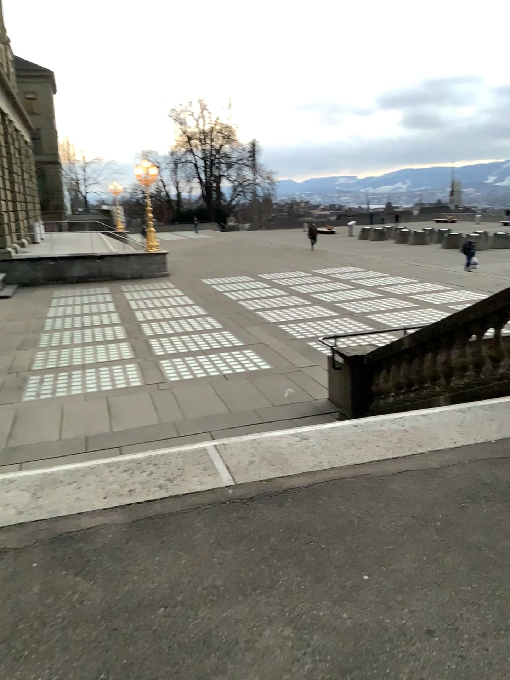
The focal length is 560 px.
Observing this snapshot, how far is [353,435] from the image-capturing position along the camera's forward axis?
3.73m

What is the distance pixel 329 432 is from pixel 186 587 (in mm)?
1717

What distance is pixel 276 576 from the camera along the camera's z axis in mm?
2344

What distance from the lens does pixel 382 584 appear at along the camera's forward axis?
2287mm

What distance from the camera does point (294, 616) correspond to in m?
2.12

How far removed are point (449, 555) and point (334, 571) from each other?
52 centimetres

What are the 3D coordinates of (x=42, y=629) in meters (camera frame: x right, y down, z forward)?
(-0.78, 1.10, 2.09)

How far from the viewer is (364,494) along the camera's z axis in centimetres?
297

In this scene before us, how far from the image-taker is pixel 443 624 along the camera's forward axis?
2.06m

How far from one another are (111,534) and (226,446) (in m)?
1.11

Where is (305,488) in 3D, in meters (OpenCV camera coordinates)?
(0.28, 0.84, 3.05)

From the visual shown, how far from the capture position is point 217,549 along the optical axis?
2.54 metres

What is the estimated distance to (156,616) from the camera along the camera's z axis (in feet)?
7.00

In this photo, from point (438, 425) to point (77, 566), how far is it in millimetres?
2483

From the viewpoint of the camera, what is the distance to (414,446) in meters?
3.53

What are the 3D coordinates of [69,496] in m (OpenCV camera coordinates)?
(-1.00, 0.89, 3.04)
